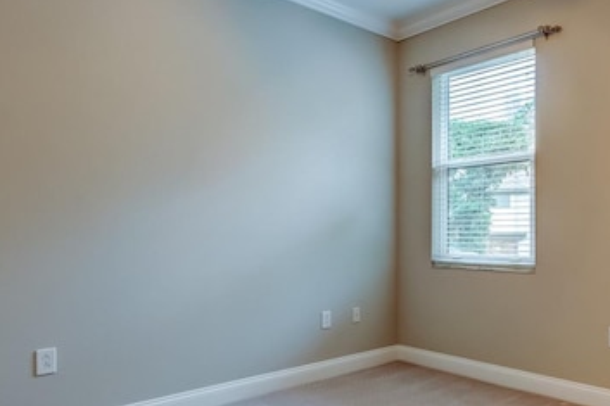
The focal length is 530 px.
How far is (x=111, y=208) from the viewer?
286 centimetres

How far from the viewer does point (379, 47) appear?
399 centimetres

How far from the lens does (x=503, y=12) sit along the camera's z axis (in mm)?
3317

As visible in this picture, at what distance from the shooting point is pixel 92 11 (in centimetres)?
285

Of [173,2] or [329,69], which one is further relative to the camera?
[329,69]

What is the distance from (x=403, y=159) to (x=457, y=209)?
626 millimetres

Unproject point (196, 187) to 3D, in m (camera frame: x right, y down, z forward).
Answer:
(-0.58, -0.08, 3.13)

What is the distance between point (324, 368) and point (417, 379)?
628 millimetres

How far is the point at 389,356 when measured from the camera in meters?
3.92

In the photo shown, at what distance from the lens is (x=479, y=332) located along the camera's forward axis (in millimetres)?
3381

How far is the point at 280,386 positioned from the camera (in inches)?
132

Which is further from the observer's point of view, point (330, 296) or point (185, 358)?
point (330, 296)

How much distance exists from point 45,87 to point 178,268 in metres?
1.07

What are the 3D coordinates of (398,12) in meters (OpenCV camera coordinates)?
(0.68, -1.36, 3.82)

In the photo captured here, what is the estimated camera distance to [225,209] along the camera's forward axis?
10.6 ft

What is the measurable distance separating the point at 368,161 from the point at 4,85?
2192mm

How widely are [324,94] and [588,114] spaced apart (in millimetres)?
1704

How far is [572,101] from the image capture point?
2906mm

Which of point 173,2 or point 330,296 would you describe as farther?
point 330,296

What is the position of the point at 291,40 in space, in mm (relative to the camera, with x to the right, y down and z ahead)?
(-66, -1037, 3524)

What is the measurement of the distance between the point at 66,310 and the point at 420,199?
7.63 ft
